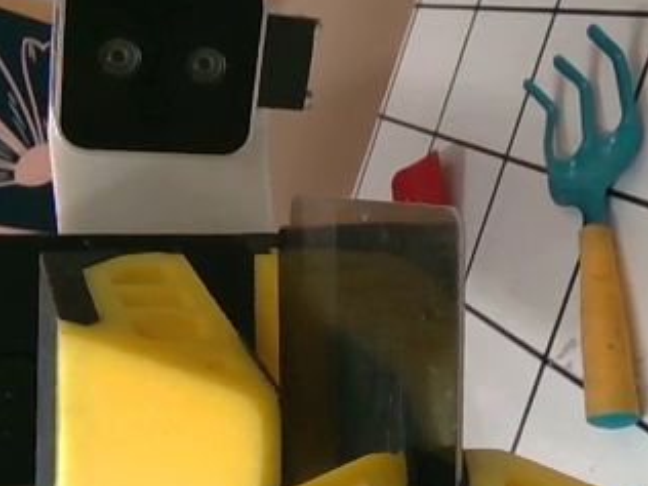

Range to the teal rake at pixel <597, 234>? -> 407 millimeters.
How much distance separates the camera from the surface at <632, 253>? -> 401 millimeters.
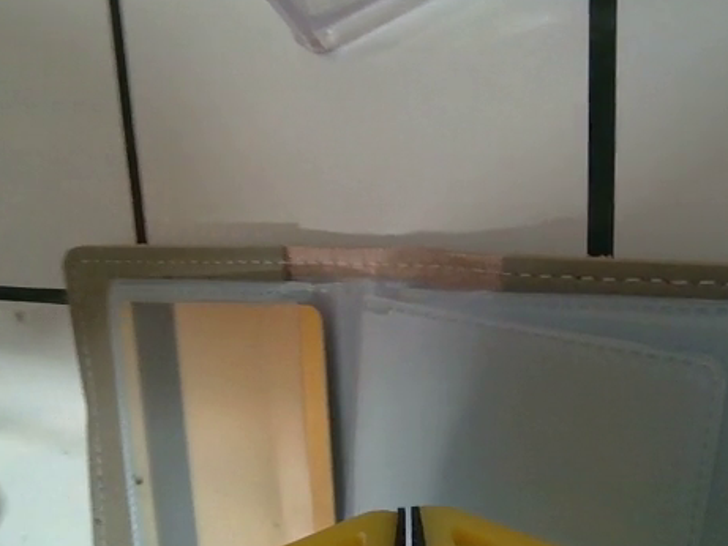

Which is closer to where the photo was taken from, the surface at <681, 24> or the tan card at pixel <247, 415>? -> The surface at <681, 24>.
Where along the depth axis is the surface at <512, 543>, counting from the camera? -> 74 millimeters.
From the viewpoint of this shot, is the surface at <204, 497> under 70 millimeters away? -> No.
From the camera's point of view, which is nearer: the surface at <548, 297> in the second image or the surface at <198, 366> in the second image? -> The surface at <548, 297> in the second image.
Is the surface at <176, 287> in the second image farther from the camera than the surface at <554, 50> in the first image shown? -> No.
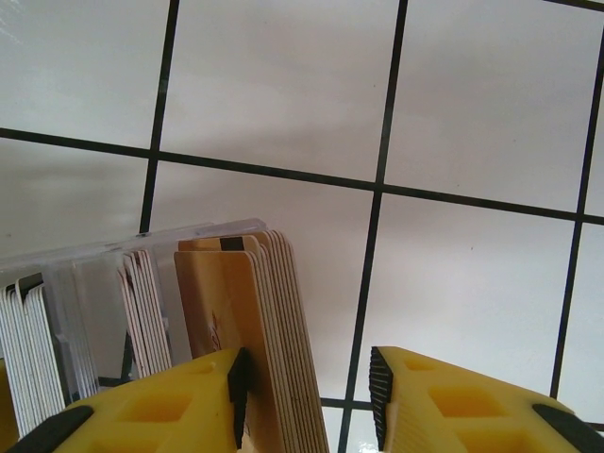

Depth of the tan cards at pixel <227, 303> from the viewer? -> 99 millimeters.
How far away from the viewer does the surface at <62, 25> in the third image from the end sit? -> 172 millimeters.
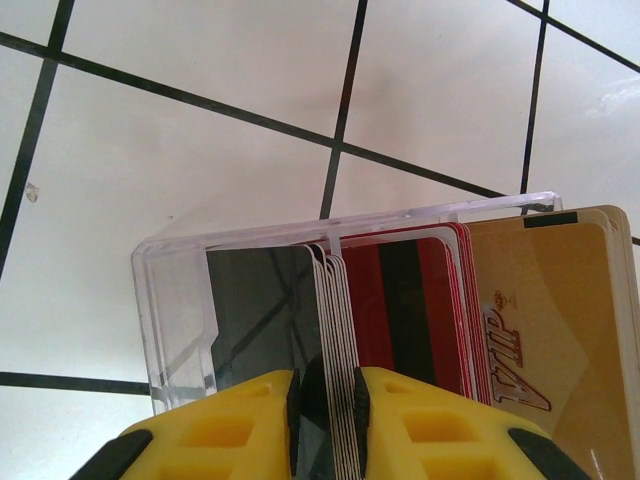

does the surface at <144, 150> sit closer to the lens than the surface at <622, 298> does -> No.
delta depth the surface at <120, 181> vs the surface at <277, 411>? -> 59 millimeters.
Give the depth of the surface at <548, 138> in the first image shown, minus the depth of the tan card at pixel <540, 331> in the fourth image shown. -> 358 millimeters.
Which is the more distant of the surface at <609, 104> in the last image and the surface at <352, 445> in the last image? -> The surface at <609, 104> in the last image.
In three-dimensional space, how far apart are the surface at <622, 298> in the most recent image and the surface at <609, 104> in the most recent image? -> 172 millimeters.
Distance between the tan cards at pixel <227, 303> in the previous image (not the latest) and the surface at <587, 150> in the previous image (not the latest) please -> 184 millimeters.
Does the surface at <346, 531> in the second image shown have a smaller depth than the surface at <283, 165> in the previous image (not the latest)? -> Yes.
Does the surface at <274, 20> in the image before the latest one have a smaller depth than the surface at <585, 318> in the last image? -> No.
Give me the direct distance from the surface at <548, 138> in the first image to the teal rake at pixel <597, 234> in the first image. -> 87 millimeters.
